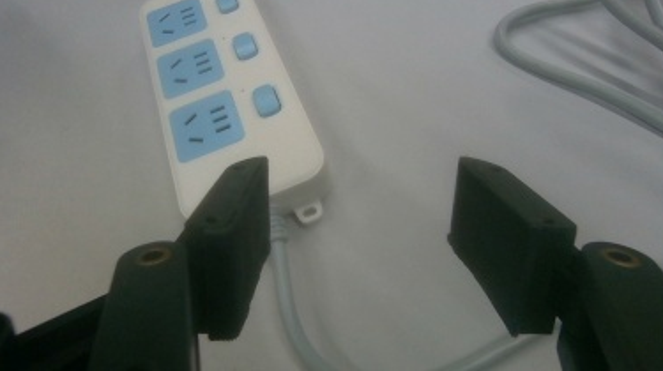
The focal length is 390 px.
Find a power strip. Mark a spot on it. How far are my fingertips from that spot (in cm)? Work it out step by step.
Where the fingertips would meet: at (358, 181), depth ≈ 11.2 cm
Power strip: at (234, 119), depth ≈ 19.3 cm
Forward = object depth − fingertip depth = 19.3 − 11.2 = 8.1 cm
Right of the fingertips ≈ -5.6 cm
Down from the fingertips ≈ -2.6 cm
Distance = √(forward² + right² + down²) = √(8.1² + (-5.6)² + (-2.6)²) = 10.2 cm
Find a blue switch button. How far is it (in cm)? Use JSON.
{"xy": [267, 103], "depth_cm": 19.3}
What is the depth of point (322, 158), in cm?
17.7
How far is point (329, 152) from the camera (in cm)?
21.6
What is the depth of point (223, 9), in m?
0.230
